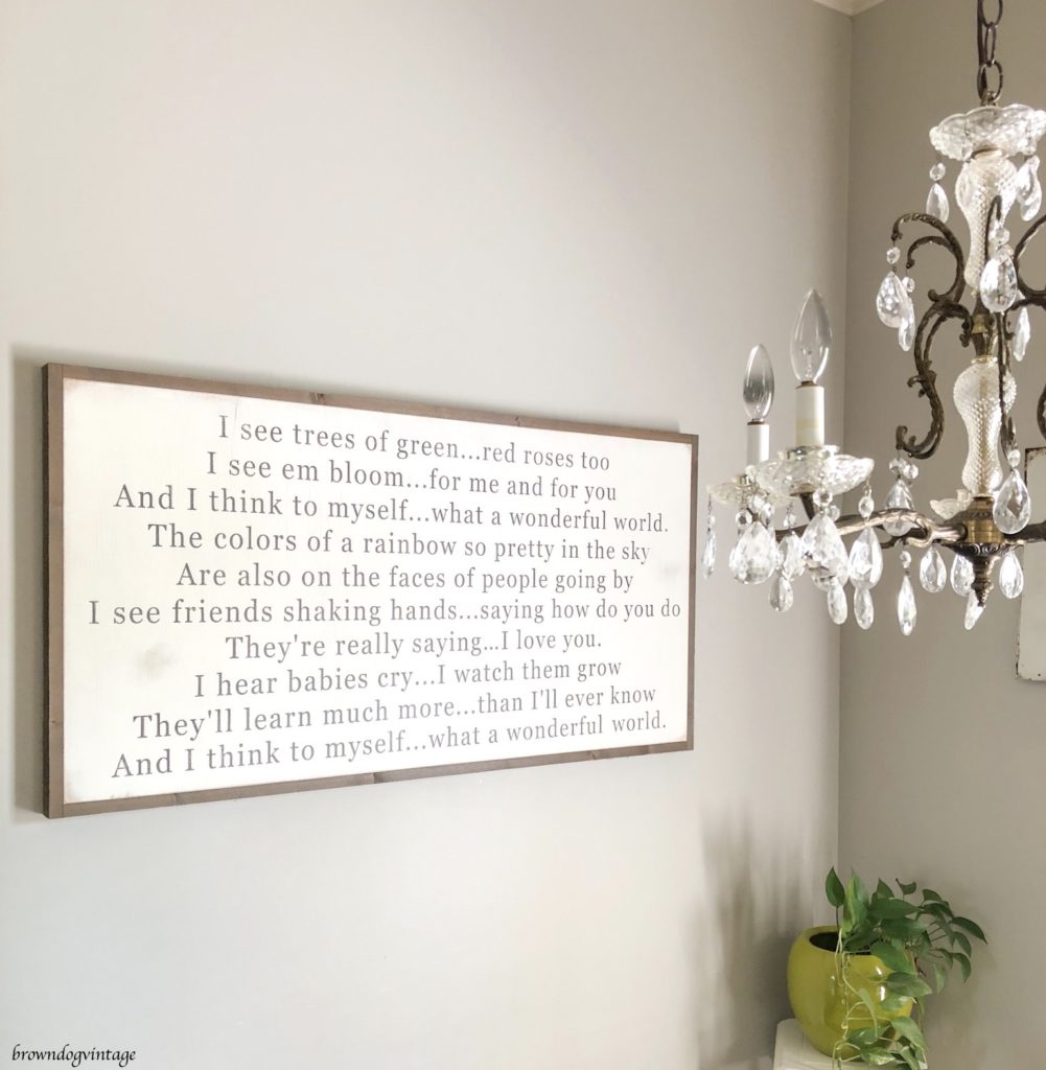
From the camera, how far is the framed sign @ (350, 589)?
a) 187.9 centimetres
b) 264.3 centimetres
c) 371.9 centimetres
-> a)
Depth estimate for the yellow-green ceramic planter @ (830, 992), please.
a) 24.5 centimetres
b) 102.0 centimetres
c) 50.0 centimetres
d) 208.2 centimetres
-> d)
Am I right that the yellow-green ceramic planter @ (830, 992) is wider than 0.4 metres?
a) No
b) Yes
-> a)
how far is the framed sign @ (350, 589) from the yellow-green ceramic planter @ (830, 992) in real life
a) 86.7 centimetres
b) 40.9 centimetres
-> a)
